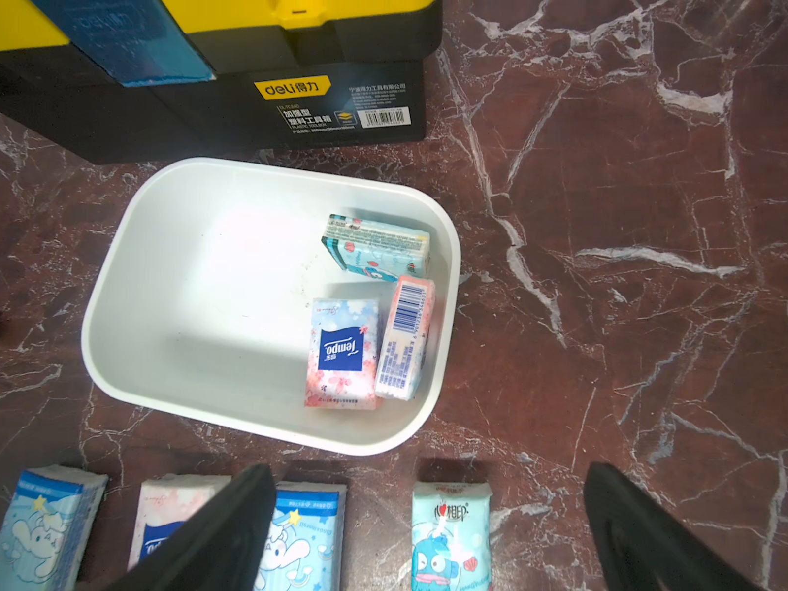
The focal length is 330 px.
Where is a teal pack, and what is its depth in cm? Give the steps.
Location: (450, 508)
Edges: (412, 536), (488, 536)
Span in pixels = 488 - 412 = 76 px
True span ≈ 4.9 cm
Distance from the camera = focal length * true span / span in pixels = 330 * 4.9 / 76 = 21.3 cm
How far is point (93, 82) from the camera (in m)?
0.218
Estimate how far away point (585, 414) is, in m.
0.252
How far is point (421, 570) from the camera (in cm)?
21.0
